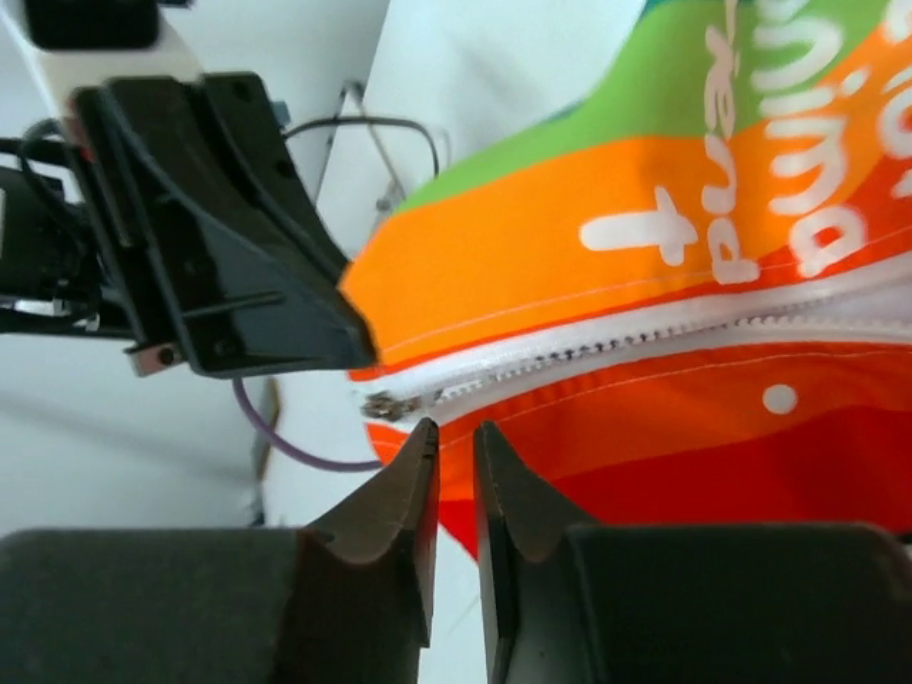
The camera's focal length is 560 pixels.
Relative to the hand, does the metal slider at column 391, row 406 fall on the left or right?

left

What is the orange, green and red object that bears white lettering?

It appears to be a fabric pouch or bag with a white zipper.

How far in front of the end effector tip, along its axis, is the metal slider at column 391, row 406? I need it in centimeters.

1.1 cm

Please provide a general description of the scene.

A colourful zippered item in orange, green and red, with white lettering, occupies the right side of the view against a pale background. A black robotic gripper reaches in from the left near the end of the zipper. Two dark gripper fingers are visible at the bottom edge.

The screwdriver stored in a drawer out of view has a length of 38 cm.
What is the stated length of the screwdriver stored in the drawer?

38 cm

